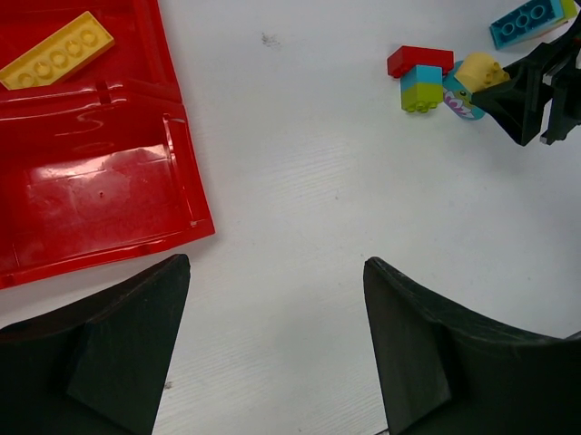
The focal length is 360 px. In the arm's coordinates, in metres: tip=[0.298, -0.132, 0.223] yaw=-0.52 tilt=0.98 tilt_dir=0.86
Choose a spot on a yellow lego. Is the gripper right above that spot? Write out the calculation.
Yellow lego: at (83, 40)
Spot straight below the gripper: (223, 254)
Gap right in the picture: about -0.126 m
Gap up in the picture: about 0.186 m
Picture right, in the arm's axes = (cos(yaw), sin(yaw)) = (cos(-0.52), sin(-0.52)) = (0.868, -0.497)
Picture up, in the arm's axes = (-sin(yaw), cos(yaw)) = (0.497, 0.868)
Move = gap right * picture right + gap up * picture up = -0.126 * (0.868, -0.497) + 0.186 * (0.497, 0.868) = (-0.017, 0.224) m
New position = tip + move = (0.298, -0.132) + (-0.017, 0.224) = (0.281, 0.092) m
Length of the move = sqrt((-0.017)^2 + 0.224^2) = 0.225 m
Lined up (within 0.02 m)? 0.225 >= 0.02, so no
